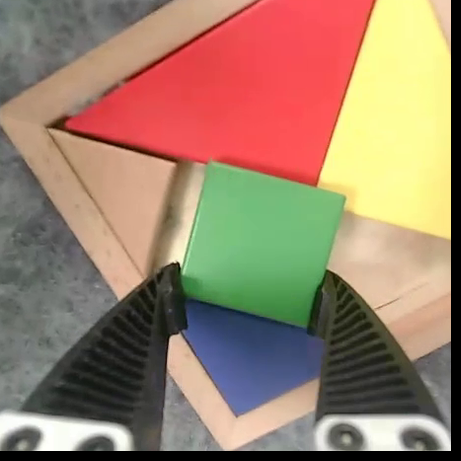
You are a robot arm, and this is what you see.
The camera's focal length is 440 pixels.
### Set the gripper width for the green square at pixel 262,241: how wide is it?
3.7 cm

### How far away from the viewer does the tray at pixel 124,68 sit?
11.9 cm

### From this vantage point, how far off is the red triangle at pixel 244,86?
11.8 cm

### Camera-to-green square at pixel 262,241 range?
11.6 cm

